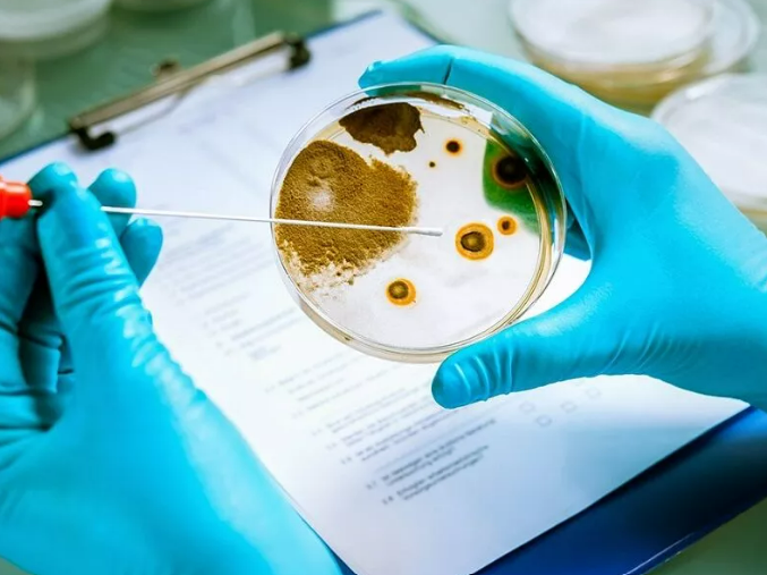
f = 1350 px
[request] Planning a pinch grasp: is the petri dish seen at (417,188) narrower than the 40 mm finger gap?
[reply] No
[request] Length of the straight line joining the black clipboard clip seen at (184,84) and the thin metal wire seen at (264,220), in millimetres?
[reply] 175
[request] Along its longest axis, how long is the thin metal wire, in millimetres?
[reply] 128
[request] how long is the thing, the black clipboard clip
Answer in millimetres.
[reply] 103
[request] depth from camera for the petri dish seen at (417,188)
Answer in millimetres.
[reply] 434
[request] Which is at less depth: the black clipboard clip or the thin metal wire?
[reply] thin metal wire
